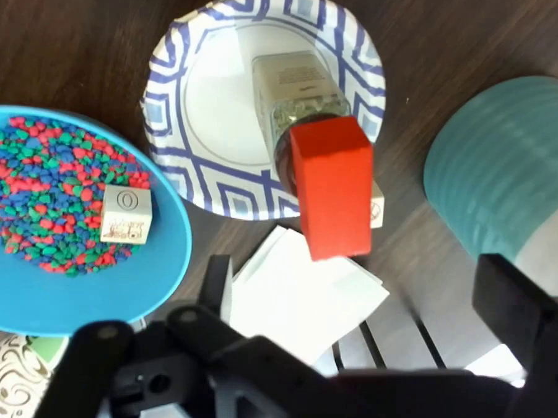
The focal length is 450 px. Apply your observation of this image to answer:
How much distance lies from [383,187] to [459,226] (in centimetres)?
7.1

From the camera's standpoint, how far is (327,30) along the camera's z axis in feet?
0.843

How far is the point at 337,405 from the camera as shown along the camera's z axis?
2.98 inches

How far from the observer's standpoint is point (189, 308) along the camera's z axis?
11.6cm

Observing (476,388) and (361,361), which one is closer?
(476,388)

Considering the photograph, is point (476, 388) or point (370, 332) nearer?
point (476, 388)

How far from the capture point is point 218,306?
12.5cm

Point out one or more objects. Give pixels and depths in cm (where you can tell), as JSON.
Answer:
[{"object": "small labelled glass bottle", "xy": [295, 81]}, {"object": "tall teal-and-white cylinder", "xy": [539, 156], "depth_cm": 27.5}, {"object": "orange block", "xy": [336, 188], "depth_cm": 20.0}, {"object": "blue-patterned paper plate", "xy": [169, 105], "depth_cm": 27.6}]

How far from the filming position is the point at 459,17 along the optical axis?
0.986 ft

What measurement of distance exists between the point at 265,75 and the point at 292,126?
0.059 metres

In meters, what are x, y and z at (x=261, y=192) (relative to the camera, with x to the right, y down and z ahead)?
(-0.013, -0.012, 0.332)

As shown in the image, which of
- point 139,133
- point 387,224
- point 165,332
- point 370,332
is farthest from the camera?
point 370,332

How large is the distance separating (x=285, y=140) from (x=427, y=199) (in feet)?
0.725

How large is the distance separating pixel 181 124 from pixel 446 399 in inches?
9.81

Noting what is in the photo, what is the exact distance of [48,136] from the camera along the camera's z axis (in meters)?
0.291

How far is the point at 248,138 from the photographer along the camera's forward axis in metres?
0.325

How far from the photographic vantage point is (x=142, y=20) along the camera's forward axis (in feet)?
0.888

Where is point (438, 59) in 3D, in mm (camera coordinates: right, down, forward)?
(109, -104, 316)
